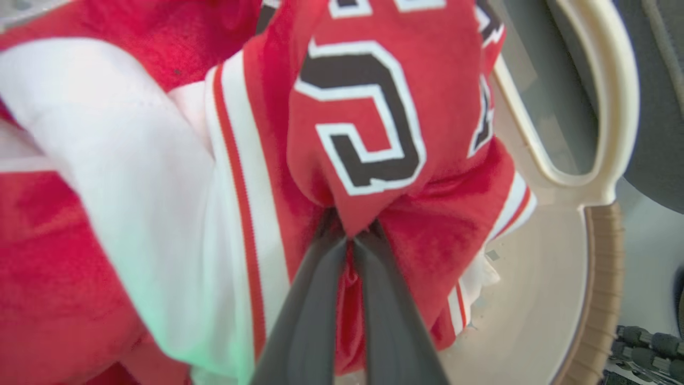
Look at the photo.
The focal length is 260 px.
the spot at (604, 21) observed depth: 7.9 cm.
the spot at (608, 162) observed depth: 9.3 cm.
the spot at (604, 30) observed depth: 7.9 cm.
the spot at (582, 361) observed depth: 9.6 cm.
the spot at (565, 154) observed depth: 32.9 cm.
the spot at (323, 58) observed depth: 6.3 cm.
